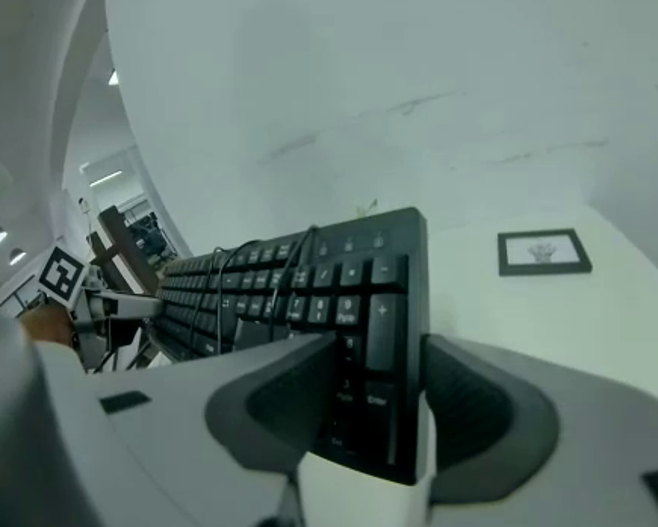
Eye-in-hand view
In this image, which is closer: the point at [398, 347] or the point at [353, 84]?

the point at [398, 347]

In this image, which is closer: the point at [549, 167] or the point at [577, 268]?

the point at [577, 268]

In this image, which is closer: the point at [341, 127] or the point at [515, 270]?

the point at [515, 270]

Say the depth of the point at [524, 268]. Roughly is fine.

0.28 m

